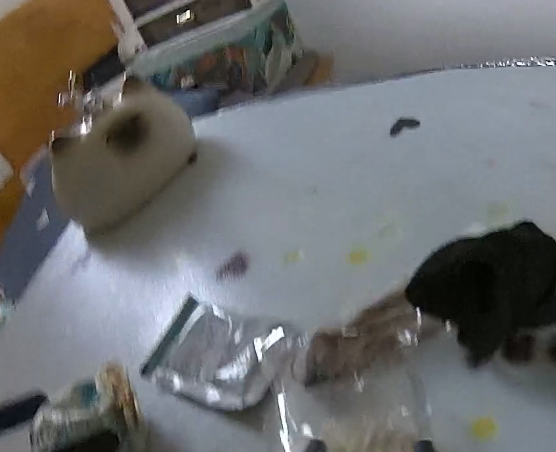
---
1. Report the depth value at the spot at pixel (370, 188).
~15.0 in.
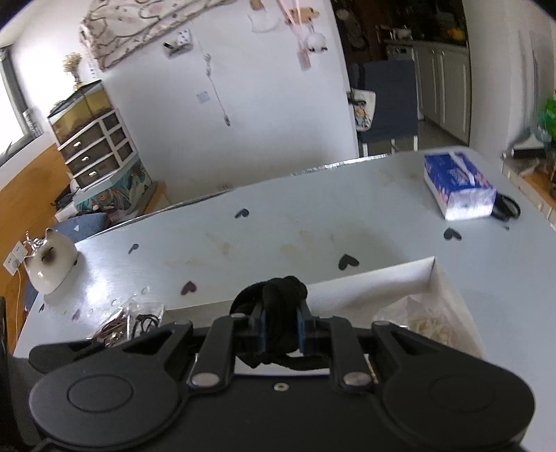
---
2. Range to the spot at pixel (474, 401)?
~1.5 in.
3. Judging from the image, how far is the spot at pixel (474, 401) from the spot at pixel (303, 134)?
~52.2 in.
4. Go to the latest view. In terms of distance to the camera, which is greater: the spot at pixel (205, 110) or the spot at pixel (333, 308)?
The spot at pixel (205, 110).
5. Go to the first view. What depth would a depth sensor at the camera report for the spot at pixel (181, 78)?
~46.2 in.
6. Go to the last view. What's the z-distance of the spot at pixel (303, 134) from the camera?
~48.4 in.
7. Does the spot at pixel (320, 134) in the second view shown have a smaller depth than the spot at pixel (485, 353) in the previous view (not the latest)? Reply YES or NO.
NO.
